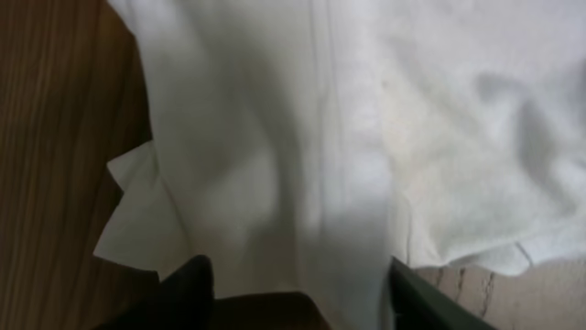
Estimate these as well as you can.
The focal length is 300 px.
**Question:** Depth check: is pixel (110,86) in front of pixel (252,155) from the camera's point of view?
**Answer:** No

**Question:** Need the closer of pixel (137,92) and pixel (444,196) to the camera.
**Answer:** pixel (444,196)

**Question:** Tell me how far it is between pixel (27,236) and pixel (444,196). Use millimetres. A rough figure will do.
**Answer:** 232

**Question:** Work out how far pixel (110,86) is from pixel (75,84). Use millimetres. A rough figure will do.
**Answer:** 25

**Question:** pixel (75,84) further than 100 mm from cam
**Answer:** Yes

**Question:** Where along the depth axis is pixel (116,194), counting from the camera in millimetres? A rough figure will do.
**Answer:** 163

**Question:** From where this photo was taken, how far away is pixel (27,236) in millimetres? A rough figure will do.
**Answer:** 181

